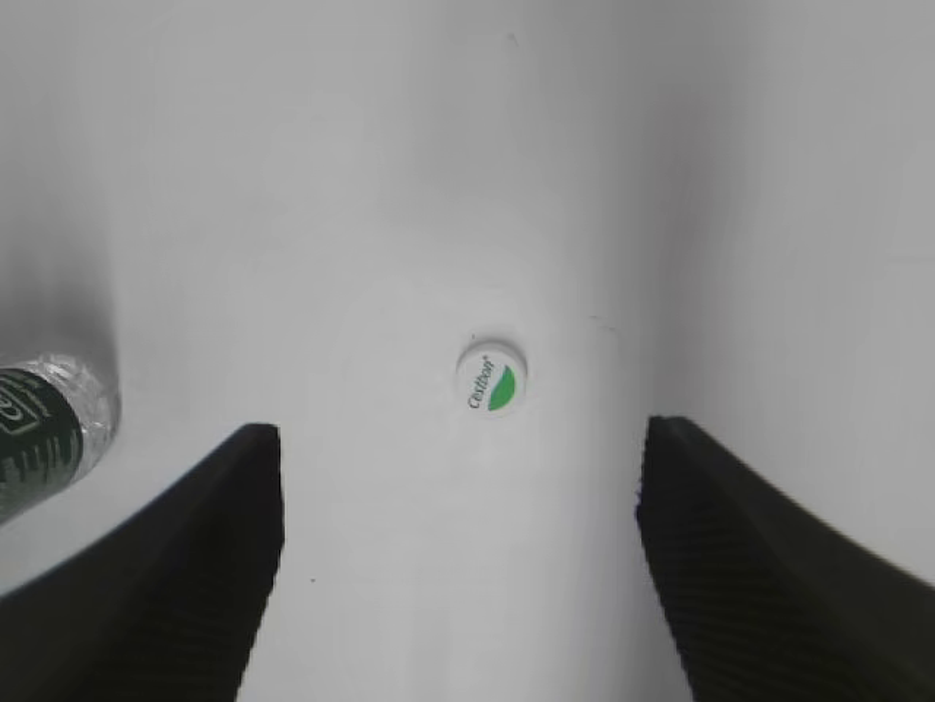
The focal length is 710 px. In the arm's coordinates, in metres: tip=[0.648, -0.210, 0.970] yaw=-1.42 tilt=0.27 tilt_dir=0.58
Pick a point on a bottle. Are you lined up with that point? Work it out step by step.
Bottle: pixel (60, 410)
Spot straight below the gripper: (506, 302)
Gap right in the picture: about -0.180 m
Gap up in the picture: about -0.040 m
Picture right, in the arm's axes = (cos(yaw), sin(yaw)) = (cos(-1.42), sin(-1.42)) = (0.150, -0.989)
Picture up, in the arm's axes = (-sin(yaw), cos(yaw)) = (0.989, 0.150)
Move = gap right * picture right + gap up * picture up = -0.180 * (0.150, -0.989) + (-0.040) * (0.989, 0.150) = (-0.067, 0.172) m
New position = tip + move = (0.648, -0.210) + (-0.067, 0.172) = (0.581, -0.038) m
Distance to move = sqrt((-0.067)^2 + 0.172^2) = 0.185 m
Lined up (within 0.02 m)? 0.185 >= 0.02, so no
